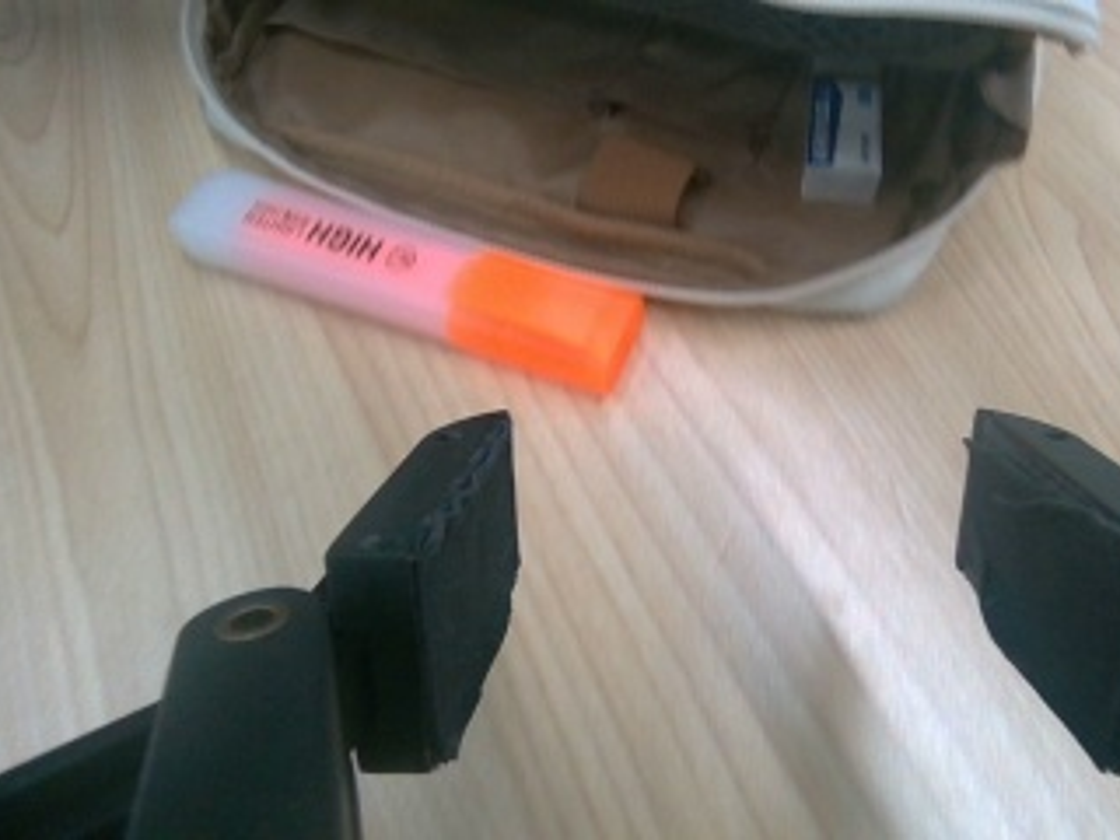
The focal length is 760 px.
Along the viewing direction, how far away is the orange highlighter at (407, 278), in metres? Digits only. 0.175
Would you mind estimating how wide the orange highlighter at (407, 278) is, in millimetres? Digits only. 22
